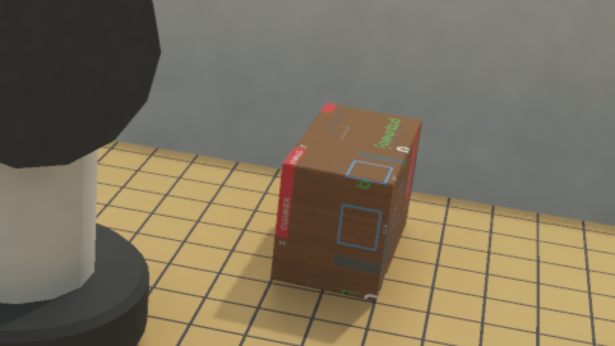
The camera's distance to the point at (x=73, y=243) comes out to 55.4 cm.
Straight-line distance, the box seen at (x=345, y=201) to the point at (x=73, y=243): 16.5 cm.
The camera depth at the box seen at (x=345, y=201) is 64.1 cm.
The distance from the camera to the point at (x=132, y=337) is 57.3 cm.
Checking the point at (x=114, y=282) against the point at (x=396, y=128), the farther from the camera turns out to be the point at (x=396, y=128).
